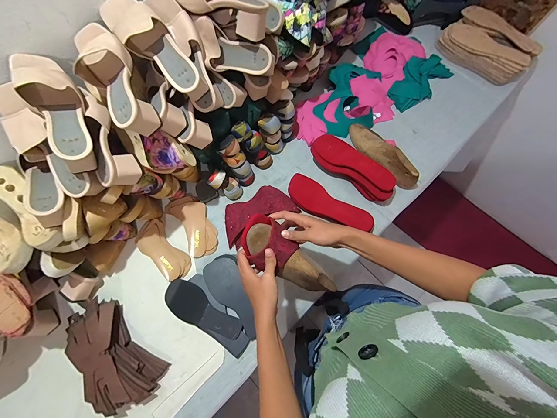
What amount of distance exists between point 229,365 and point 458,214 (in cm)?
142.9

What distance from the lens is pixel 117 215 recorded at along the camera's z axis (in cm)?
57.7

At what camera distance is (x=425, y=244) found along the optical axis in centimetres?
146.7

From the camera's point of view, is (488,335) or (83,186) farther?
(83,186)

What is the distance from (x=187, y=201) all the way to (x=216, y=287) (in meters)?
0.25

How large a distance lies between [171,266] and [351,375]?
0.53 m

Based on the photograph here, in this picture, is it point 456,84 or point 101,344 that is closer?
point 101,344

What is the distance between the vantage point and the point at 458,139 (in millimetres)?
748

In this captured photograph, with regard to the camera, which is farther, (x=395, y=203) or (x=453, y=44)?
(x=453, y=44)

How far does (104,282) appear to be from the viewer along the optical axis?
0.66m

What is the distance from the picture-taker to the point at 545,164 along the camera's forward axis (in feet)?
3.28

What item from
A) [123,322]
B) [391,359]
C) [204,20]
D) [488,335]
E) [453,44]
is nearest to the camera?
[488,335]

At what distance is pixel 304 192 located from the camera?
2.200 ft

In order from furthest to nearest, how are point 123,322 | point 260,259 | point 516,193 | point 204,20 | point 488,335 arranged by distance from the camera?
1. point 516,193
2. point 123,322
3. point 204,20
4. point 260,259
5. point 488,335

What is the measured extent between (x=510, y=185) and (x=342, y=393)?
1.37 metres

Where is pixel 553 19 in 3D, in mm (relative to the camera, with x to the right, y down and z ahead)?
(756, -519, 692)

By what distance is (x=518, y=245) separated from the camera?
1.31m

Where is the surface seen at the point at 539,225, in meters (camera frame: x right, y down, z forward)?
(1.210, 0.078, 1.167)

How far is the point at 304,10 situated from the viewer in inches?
22.50

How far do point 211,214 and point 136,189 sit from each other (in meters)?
0.21

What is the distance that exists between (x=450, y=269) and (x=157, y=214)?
2.198 feet

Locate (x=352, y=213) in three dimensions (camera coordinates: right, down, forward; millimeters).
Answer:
(189, 11, 644)

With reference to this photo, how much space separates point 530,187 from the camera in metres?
1.11
